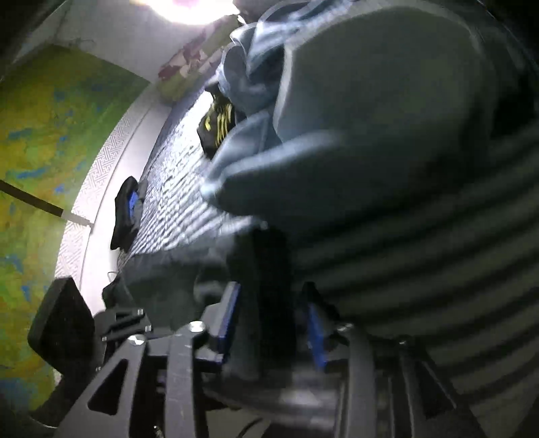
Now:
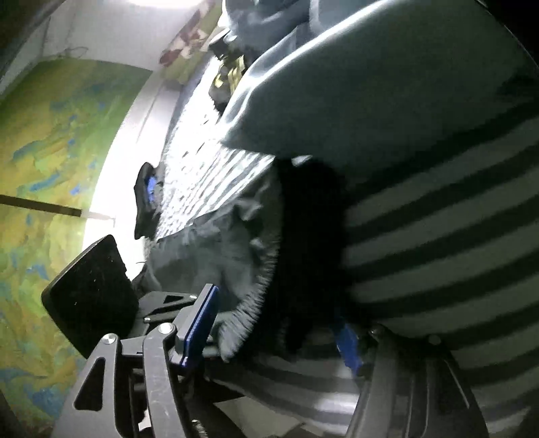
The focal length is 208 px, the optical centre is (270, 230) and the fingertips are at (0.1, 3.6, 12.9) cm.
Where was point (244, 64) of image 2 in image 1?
[230, 116]
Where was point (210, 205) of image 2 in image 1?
[186, 234]
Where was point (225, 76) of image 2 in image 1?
[214, 121]
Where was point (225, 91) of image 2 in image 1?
[212, 136]
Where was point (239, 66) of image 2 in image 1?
[226, 114]
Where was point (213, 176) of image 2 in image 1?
[192, 209]
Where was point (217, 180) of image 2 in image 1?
[195, 214]
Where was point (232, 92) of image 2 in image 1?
[217, 144]
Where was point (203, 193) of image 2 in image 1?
[182, 222]
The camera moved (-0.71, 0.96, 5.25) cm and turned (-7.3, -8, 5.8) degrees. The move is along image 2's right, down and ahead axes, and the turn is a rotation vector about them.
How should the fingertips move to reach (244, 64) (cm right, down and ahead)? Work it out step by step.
In image 1: (230, 116)
Lens distortion: too large to triangulate
Depth by eye ≈ 18.1 cm
Right of the camera ≈ -3.0 cm
Down from the camera ≈ -19.2 cm
Offset = (right, down, depth) − fingertips = (-3.0, -19.2, 18.1) − (0.1, 3.6, 12.9) = (-3.1, -22.8, 5.2) cm
Between the fingers? no
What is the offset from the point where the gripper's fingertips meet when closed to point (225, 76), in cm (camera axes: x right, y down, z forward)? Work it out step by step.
In image 1: (214, 121)
Lens distortion: too large to triangulate
Depth by eye ≈ 21.1 cm
Right of the camera ≈ -5.9 cm
Down from the camera ≈ -20.1 cm
Offset = (right, down, depth) − fingertips = (-5.9, -20.1, 21.1) − (0.1, 3.6, 12.9) = (-6.0, -23.7, 8.2) cm
Between the fingers? no
